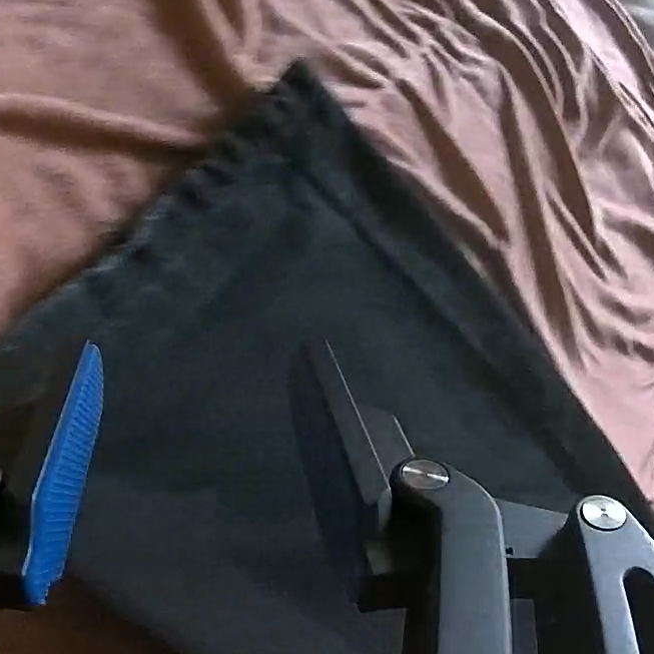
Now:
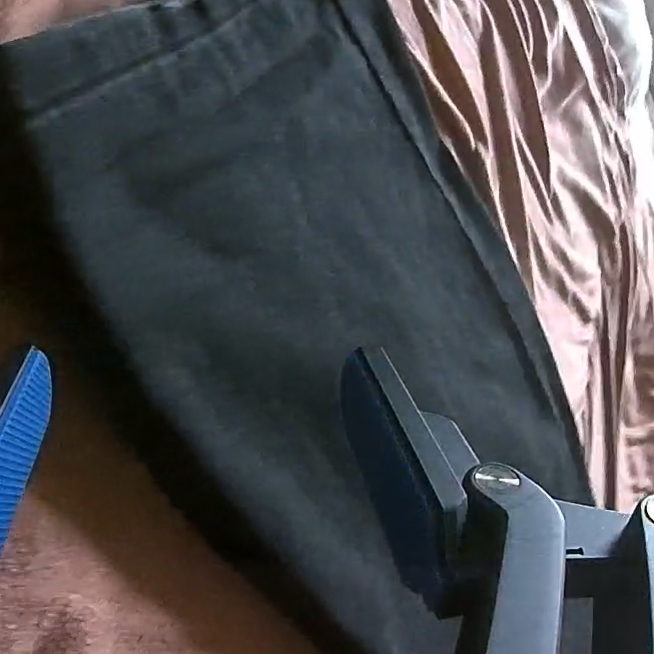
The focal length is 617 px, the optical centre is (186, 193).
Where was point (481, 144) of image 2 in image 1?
[502, 240]
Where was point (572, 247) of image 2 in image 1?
[629, 292]
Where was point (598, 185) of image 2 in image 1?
[653, 213]
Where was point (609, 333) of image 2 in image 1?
out of view
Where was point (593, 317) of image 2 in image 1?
out of view
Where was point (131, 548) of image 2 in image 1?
out of view
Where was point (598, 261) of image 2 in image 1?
out of view
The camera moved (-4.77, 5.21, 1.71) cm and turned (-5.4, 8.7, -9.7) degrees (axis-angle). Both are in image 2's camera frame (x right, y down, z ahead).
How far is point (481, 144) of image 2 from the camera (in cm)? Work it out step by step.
Match in image 1: (502, 240)
Lens distortion: too large to triangulate
Depth: about 34.6 cm
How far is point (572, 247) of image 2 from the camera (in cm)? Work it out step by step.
Match in image 1: (629, 292)
Lens distortion: too large to triangulate
Depth: about 47.4 cm
